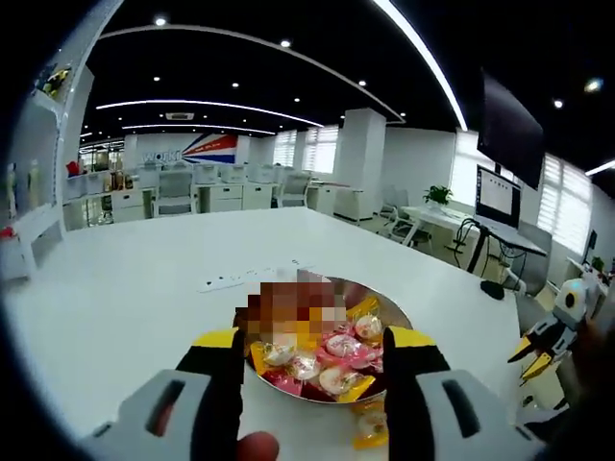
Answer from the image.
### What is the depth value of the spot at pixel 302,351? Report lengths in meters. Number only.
0.19

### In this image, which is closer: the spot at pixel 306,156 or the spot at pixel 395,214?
spot at pixel 395,214

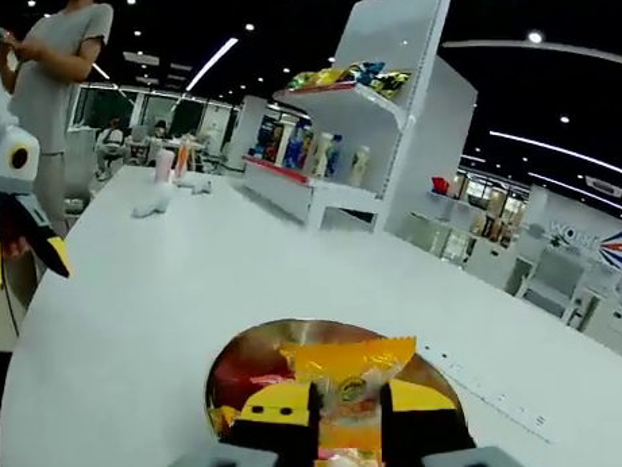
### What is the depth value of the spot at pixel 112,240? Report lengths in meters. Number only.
0.51

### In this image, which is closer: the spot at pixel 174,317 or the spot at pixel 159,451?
spot at pixel 159,451

